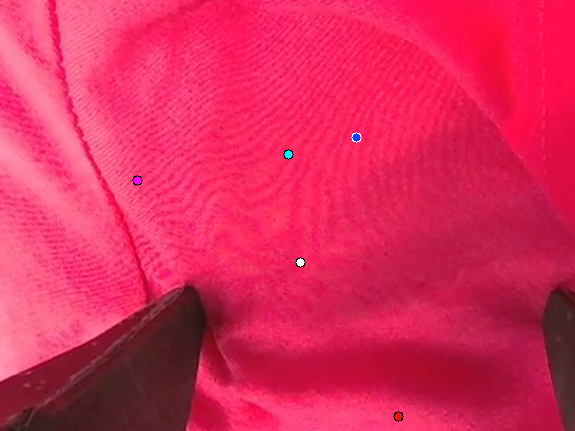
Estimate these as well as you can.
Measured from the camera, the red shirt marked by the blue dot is 12.1 cm away.
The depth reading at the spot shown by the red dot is 14.3 cm.
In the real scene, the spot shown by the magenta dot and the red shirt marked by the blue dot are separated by 4.2 cm, point to point.
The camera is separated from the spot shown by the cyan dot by 12.4 cm.
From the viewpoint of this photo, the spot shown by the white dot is 13.3 cm away.
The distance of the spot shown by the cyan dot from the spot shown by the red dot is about 6.1 cm.
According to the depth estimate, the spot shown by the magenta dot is 13.2 cm from the camera.
